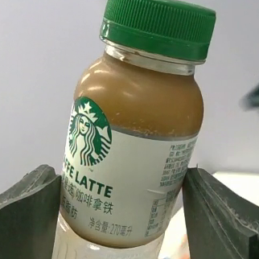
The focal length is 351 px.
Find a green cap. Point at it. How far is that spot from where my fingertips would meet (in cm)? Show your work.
Where the fingertips would meet: pixel (121, 173), depth: about 14.9 cm
Green cap: pixel (159, 22), depth: about 9.9 cm
Ahead = object depth - fingertip depth = 9.9 - 14.9 = -5.0 cm
Right of the fingertips: about 1.2 cm
Down from the fingertips: about -4.9 cm
Straight-line distance = sqrt(ahead^2 + right^2 + down^2) = sqrt((-5.0)^2 + 1.2^2 + (-4.9)^2) = 7.1 cm
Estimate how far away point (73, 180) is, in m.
0.120
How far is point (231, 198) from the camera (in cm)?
10.4
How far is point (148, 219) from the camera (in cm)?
12.0
